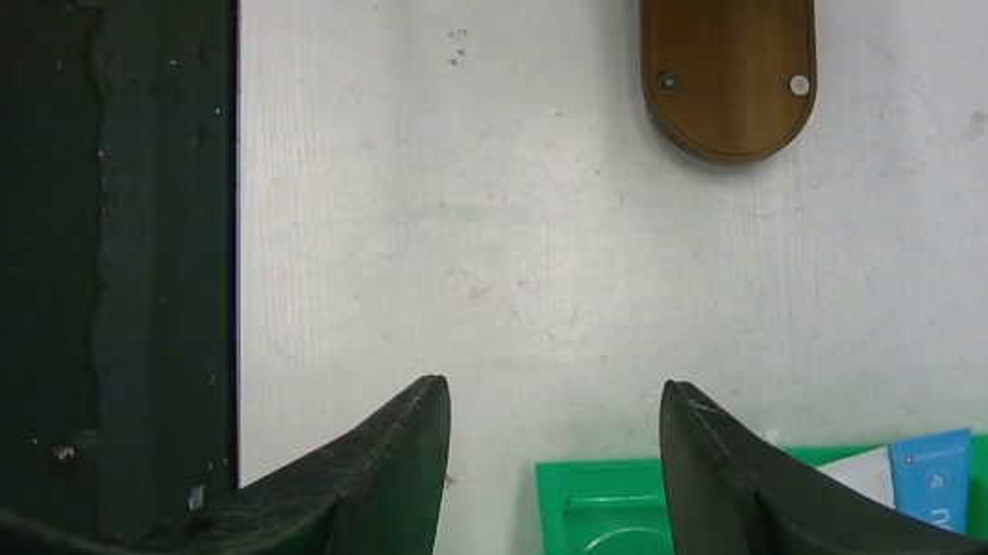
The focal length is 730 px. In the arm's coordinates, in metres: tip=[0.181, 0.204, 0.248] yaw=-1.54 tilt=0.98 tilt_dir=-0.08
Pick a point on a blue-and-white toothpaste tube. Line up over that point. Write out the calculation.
Blue-and-white toothpaste tube: at (929, 467)
Where the gripper would land: (485, 388)
Gap right in the picture ≈ 0.222 m
Gap up in the picture ≈ -0.039 m
Picture right, in the arm's axes = (cos(yaw), sin(yaw)) = (cos(-1.54), sin(-1.54)) = (0.031, -1.000)
Picture up, in the arm's axes = (-sin(yaw), cos(yaw)) = (1.000, 0.031)
Move = gap right * picture right + gap up * picture up = 0.222 * (0.031, -1.000) + (-0.039) * (1.000, 0.031) = (-0.032, -0.223) m
Goal = tip + move = (0.181, 0.204) + (-0.032, -0.223) = (0.149, -0.019) m
Length of the move = sqrt((-0.032)^2 + (-0.223)^2) = 0.225 m
Lined up already (within 0.02 m)? 0.225 >= 0.02, so no
